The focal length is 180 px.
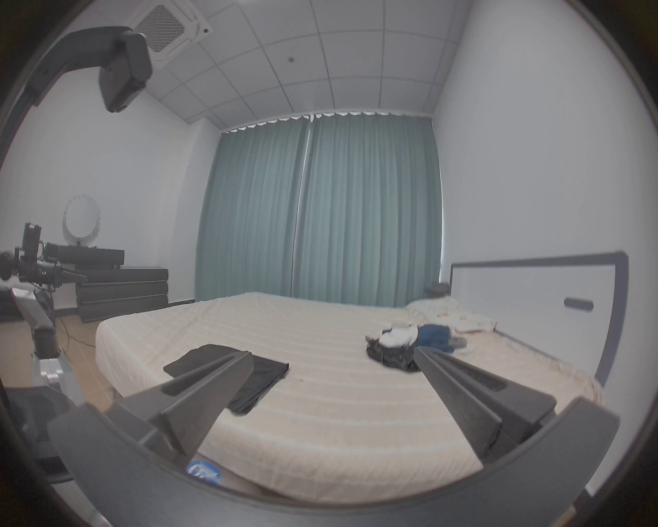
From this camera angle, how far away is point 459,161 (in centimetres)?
131.4

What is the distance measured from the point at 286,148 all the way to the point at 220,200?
3.973 feet

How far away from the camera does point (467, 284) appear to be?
3.892 ft

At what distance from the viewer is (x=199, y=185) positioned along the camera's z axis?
2.195 metres

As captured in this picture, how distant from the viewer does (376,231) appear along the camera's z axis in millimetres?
1924

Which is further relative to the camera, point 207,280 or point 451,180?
point 207,280

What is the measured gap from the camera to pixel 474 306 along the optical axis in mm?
1047

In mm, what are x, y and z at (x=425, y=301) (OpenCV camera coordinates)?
(834, 319, 1403)

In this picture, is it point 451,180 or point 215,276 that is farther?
point 215,276

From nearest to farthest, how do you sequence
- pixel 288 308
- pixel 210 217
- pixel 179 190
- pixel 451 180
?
pixel 288 308 < pixel 451 180 < pixel 179 190 < pixel 210 217

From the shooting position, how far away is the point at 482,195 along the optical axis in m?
1.042

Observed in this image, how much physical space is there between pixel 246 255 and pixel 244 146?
5.559 ft

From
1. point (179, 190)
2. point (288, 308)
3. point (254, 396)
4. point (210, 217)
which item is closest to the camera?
point (254, 396)

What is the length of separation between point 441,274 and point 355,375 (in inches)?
67.68

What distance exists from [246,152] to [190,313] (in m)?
2.420

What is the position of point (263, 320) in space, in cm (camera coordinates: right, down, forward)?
(-38.5, 33.2, 98.7)

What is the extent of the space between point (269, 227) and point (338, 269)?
1009 millimetres

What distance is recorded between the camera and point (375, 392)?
434 millimetres

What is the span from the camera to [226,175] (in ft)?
7.521

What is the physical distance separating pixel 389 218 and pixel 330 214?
2.202 feet

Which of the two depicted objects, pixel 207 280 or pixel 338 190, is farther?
pixel 207 280

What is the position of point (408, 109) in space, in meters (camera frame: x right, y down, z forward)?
(1.069, -2.064, 1.782)

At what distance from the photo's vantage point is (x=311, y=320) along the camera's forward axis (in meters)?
1.087
